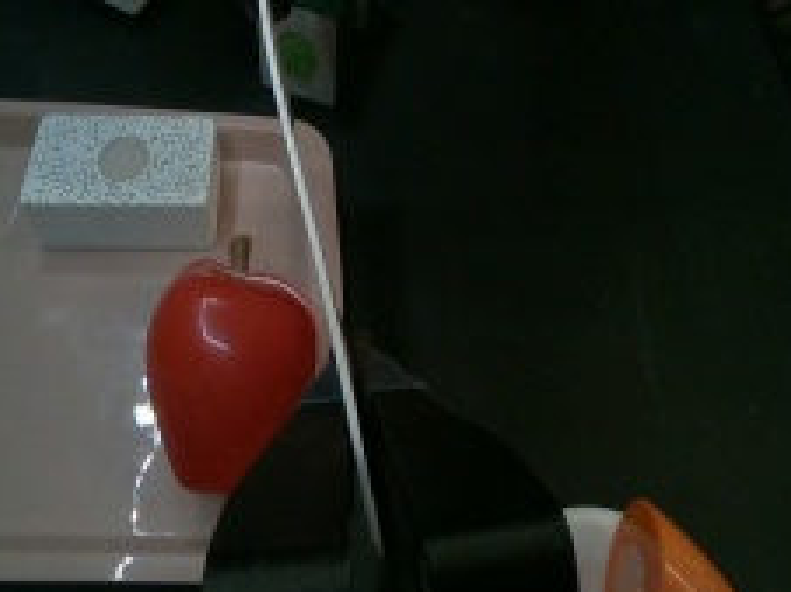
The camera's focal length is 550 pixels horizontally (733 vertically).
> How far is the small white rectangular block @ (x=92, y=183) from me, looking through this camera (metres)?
0.220 metres.
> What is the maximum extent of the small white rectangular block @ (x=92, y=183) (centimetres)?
7.6 centimetres.
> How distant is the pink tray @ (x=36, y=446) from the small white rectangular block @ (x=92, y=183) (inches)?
3.1 inches.
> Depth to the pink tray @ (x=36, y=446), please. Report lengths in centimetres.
20.1 centimetres.
